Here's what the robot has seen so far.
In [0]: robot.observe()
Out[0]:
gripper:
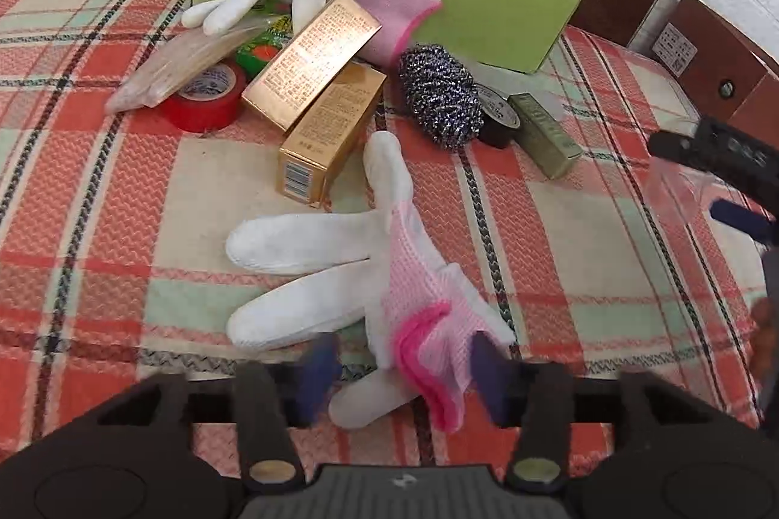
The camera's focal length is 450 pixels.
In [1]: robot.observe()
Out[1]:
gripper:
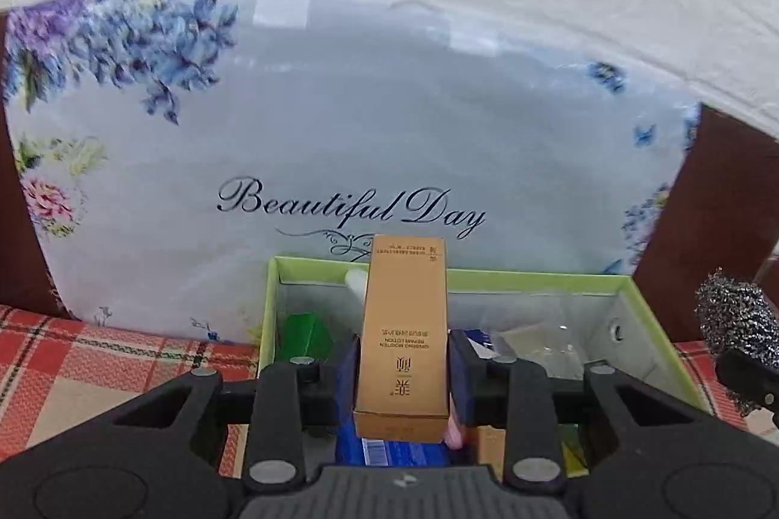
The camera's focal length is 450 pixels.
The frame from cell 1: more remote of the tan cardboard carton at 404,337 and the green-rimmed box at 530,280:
The green-rimmed box.
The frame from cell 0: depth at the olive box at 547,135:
11 in.
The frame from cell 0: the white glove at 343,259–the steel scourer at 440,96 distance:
5 in.
